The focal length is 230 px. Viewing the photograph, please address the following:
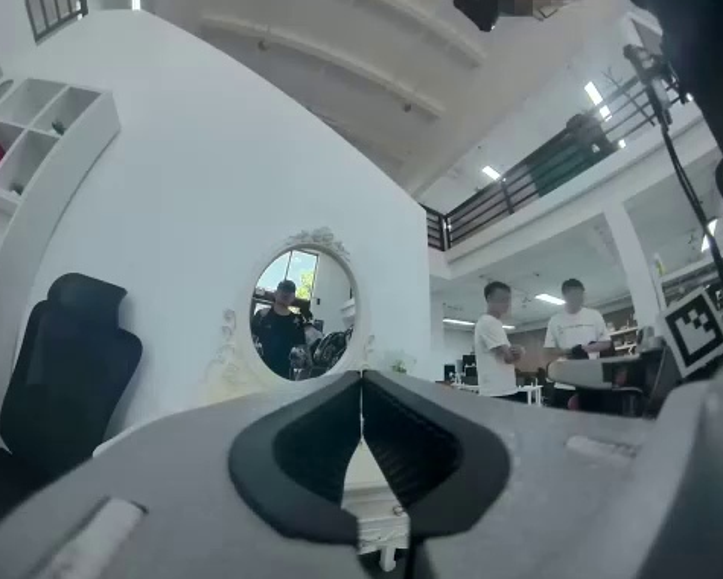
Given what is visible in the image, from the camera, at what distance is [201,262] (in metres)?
0.785

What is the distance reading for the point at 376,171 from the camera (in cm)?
135.7

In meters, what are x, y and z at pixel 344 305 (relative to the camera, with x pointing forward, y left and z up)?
(1.063, 0.078, -0.075)

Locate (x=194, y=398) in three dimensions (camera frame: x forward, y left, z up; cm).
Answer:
(66.8, 57.2, -39.0)

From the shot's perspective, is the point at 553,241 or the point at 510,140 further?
the point at 510,140

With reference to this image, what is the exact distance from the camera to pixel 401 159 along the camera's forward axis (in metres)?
4.922

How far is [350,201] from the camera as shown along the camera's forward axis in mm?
1178

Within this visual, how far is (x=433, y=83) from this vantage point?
10.923 feet

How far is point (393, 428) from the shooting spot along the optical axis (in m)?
0.089

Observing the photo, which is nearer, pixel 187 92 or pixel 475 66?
pixel 187 92

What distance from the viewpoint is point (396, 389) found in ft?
0.305

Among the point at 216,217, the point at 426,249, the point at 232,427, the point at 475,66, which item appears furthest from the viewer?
the point at 475,66

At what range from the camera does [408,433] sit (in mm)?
80

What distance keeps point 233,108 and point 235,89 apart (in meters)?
0.241

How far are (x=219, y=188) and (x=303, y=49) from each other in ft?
14.387

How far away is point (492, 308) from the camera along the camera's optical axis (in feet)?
5.600

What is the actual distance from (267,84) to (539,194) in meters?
3.369

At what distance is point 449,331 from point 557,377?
555.8 cm

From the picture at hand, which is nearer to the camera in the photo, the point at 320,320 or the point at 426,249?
the point at 320,320

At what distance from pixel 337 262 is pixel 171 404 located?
0.887 m

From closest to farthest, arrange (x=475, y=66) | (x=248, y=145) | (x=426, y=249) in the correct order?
(x=248, y=145) → (x=426, y=249) → (x=475, y=66)

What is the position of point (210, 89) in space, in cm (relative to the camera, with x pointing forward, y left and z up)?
(96.7, 97.4, 123.1)

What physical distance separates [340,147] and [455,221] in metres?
3.156
